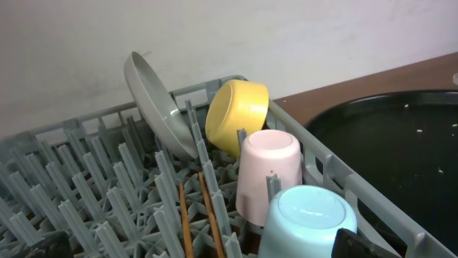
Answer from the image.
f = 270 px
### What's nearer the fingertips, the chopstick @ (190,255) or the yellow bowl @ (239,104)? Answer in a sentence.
The chopstick — that one's closer.

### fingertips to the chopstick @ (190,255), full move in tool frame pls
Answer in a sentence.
The TCP reaches the chopstick @ (190,255) after a tool-frame translation of 0.6 inches left, 5.7 inches down and 5.0 inches forward.

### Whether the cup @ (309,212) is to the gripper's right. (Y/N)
Y

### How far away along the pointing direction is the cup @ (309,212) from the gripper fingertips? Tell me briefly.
Something like 2.9 inches.

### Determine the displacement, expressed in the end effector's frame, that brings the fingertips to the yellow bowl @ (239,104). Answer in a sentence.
It's 1.8 inches right, 1.2 inches down and 10.8 inches forward.

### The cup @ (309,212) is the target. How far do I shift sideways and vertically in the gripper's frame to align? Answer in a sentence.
To center the cup @ (309,212) on the tool axis, the gripper moves 2.8 inches right and 1.8 inches down.

